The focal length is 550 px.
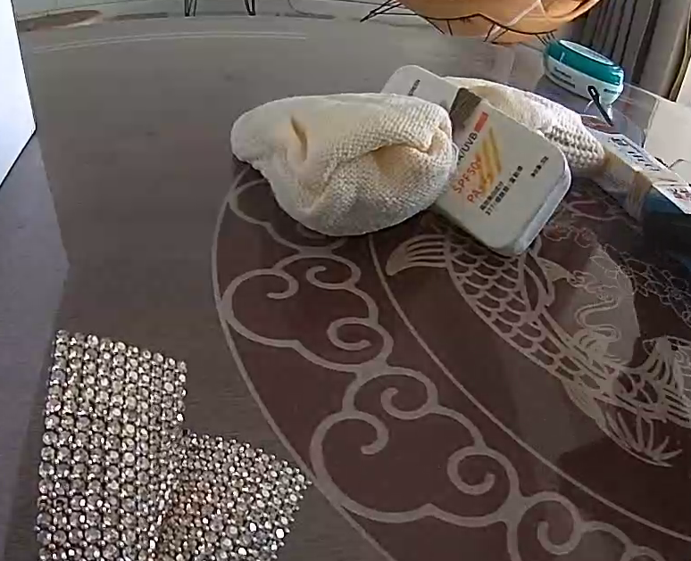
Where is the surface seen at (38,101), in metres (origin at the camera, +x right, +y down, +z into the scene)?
(-0.173, -0.118, 0.283)

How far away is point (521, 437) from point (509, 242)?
7.7 centimetres

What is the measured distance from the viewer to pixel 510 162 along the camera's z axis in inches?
7.78

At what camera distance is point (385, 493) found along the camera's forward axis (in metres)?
0.124

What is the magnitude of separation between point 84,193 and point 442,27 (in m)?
1.775

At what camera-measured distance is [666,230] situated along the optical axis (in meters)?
0.229

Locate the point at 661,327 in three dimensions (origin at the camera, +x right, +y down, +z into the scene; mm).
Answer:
(129, 11, 197)

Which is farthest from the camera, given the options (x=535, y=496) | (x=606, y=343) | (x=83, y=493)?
(x=606, y=343)

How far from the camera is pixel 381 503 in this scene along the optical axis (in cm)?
12.2

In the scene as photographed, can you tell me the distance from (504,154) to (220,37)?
11.10 inches

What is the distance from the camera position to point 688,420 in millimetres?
163

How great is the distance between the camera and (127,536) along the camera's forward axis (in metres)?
0.066

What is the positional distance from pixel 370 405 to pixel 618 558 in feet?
0.265

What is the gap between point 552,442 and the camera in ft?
0.474

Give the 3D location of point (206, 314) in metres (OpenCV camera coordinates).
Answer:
(-0.041, 0.010, 0.160)

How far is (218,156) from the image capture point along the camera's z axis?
0.236 m

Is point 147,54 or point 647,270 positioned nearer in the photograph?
point 647,270

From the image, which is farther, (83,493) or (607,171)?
(607,171)

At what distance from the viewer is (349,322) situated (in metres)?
0.166

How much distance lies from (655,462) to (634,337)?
5.5 cm

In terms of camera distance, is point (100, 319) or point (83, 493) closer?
point (83, 493)

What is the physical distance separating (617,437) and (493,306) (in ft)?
0.197

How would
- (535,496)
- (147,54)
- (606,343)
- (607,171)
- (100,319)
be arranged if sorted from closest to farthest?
(535,496) → (100,319) → (606,343) → (607,171) → (147,54)
